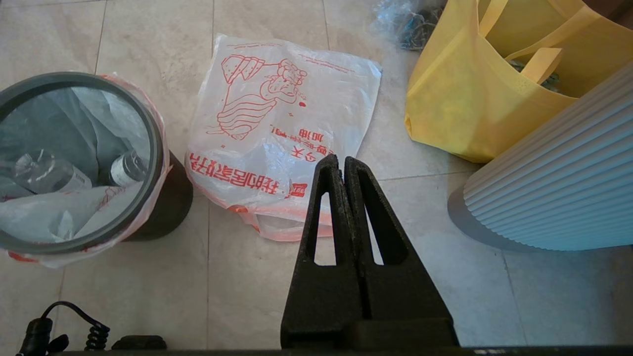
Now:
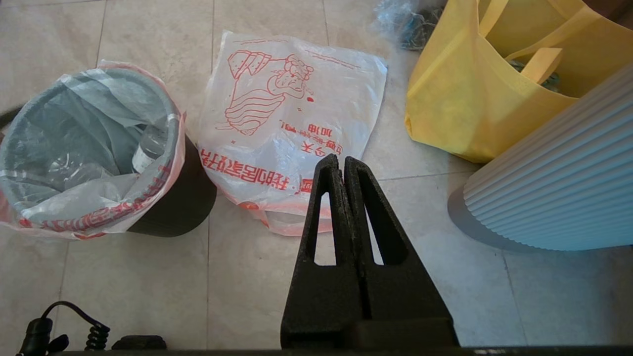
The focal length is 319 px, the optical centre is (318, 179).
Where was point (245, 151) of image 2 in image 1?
[235, 156]
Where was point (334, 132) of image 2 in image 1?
[325, 137]
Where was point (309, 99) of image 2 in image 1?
[301, 103]
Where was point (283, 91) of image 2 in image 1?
[275, 96]
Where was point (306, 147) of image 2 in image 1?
[297, 152]
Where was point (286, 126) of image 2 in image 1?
[276, 131]
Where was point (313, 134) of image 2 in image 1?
[304, 139]
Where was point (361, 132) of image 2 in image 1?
[353, 137]
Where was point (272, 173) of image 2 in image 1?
[261, 177]
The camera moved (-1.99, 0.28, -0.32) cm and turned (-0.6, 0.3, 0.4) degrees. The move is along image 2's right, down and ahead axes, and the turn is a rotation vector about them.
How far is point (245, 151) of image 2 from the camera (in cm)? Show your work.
Same point in image 1: (235, 156)
Lens distortion: small
With the camera's turn undone = (235, 156) rotated by (0.6, -0.3, -0.4) degrees = (233, 153)
Disparity in x = 233 - 245 = -12 px
Pixels from centre = 233 - 318 = -85 px
Depth = (focal length * move right - pixels from centre * move ahead) / disparity = (319 * (-1.99) - (-85) * (-0.32)) / (-12) = (-634.81 - 27.2) / (-12) = -662.01 / (-12) = 55.2 cm
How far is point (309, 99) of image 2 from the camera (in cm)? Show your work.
Same point in image 1: (301, 103)
Lens distortion: small
With the camera's turn undone = (301, 103) rotated by (0.6, -0.3, -0.4) degrees = (299, 100)
Disparity in x = 299 - 309 = -10 px
Pixels from centre = 299 - 318 = -19 px
Depth = (focal length * move right - pixels from centre * move ahead) / disparity = (319 * (-1.99) - (-19) * (-0.32)) / (-10) = (-634.81 - 6.08) / (-10) = -640.89 / (-10) = 64.1 cm
